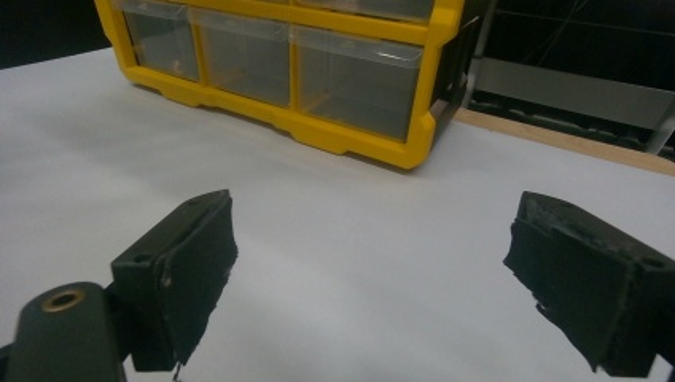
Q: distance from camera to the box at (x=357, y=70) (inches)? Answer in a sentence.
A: From the viewpoint of this photo, the box at (x=357, y=70) is 11.3 in away.
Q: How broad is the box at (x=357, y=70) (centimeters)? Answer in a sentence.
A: Side to side, the width of the box at (x=357, y=70) is about 7.7 cm.
